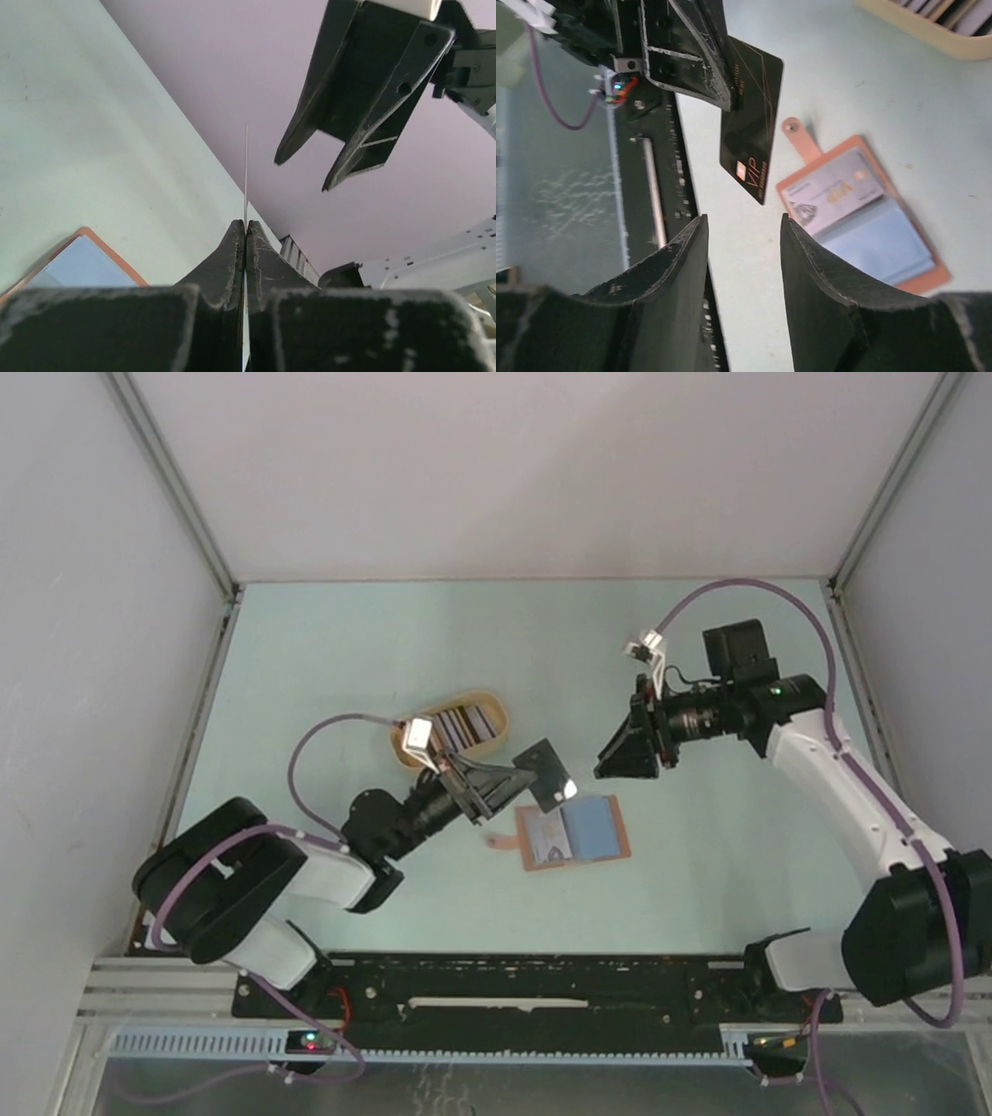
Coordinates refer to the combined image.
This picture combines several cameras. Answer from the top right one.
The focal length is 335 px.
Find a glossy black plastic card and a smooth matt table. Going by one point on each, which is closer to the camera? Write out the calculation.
Glossy black plastic card: at (753, 116), depth ≈ 18.4 cm
Smooth matt table: at (958, 139), depth ≈ 30.0 cm
Compare the depths: 18.4 < 30.0
Closer to the camera: glossy black plastic card
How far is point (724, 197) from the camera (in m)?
0.42
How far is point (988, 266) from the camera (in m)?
0.27
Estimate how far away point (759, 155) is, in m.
0.19
